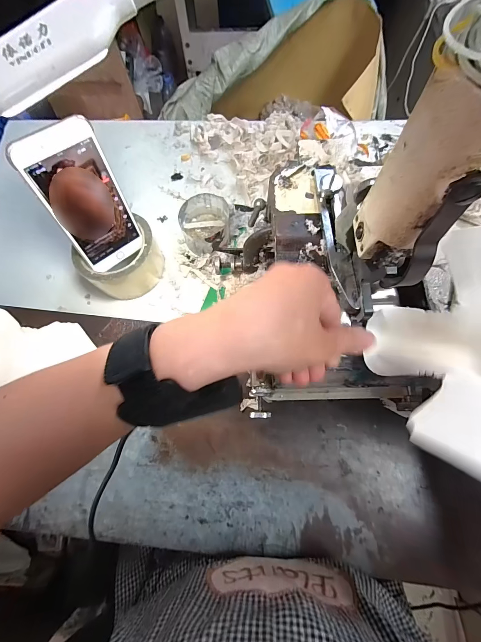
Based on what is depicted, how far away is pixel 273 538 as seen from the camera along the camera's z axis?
0.323 meters

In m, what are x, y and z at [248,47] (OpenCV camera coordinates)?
(0.020, -0.679, 0.726)

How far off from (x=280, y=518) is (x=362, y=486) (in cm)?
10.1

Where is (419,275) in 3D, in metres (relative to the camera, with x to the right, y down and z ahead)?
(0.104, -0.026, 0.170)

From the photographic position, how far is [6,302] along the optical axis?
1.640 ft

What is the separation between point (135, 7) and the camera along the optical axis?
0.434 ft

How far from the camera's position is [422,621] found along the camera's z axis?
857 millimetres

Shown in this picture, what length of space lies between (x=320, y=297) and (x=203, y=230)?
269mm

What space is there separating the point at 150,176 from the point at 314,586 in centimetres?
54.7

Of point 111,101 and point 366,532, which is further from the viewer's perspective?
point 111,101

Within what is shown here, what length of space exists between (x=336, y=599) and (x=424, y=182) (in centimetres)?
31.0

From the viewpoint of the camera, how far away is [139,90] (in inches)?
52.66

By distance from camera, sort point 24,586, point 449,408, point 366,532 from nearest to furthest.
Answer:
point 449,408 < point 366,532 < point 24,586

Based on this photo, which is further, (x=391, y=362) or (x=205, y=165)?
(x=205, y=165)

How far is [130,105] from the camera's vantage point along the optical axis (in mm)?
1321

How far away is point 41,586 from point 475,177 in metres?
1.168

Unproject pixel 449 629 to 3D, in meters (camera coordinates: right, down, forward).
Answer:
(0.613, 0.905, 0.857)

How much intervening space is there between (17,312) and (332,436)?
0.438 metres

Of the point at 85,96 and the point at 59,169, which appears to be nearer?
the point at 59,169

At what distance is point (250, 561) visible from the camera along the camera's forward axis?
0.288 meters

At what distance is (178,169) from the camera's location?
0.474 meters

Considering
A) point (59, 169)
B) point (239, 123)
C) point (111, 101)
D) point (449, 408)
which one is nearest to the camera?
point (449, 408)

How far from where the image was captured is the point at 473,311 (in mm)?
202
